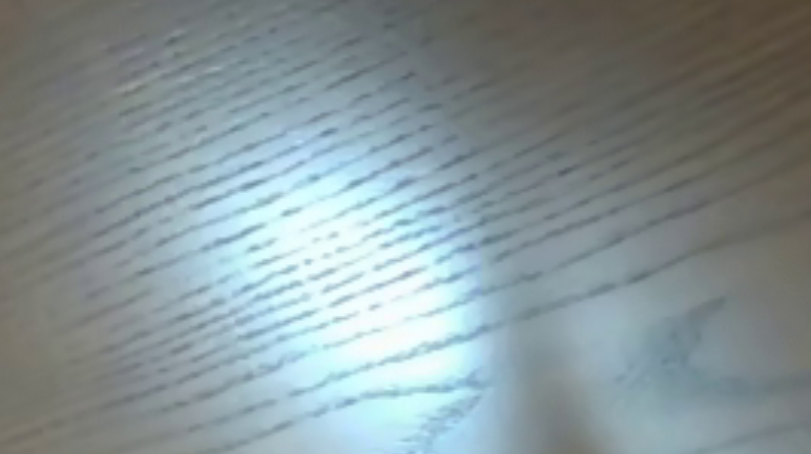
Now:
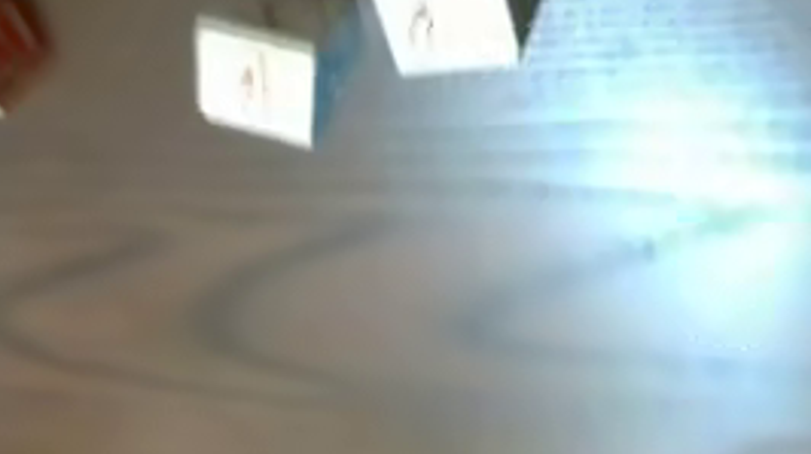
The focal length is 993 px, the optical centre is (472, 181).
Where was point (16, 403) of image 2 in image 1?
out of view
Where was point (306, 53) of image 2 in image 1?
out of view
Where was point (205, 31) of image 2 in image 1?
out of view
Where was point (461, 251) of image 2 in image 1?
out of view
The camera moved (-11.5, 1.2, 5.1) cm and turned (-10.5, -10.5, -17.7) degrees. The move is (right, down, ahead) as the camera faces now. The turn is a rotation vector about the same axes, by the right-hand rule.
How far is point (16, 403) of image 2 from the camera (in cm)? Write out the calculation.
In image 1: out of view, so can't triangulate
Depth ~ 40.7 cm
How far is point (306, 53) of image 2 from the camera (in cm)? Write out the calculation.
In image 1: out of view, so can't triangulate
Depth ~ 23.5 cm
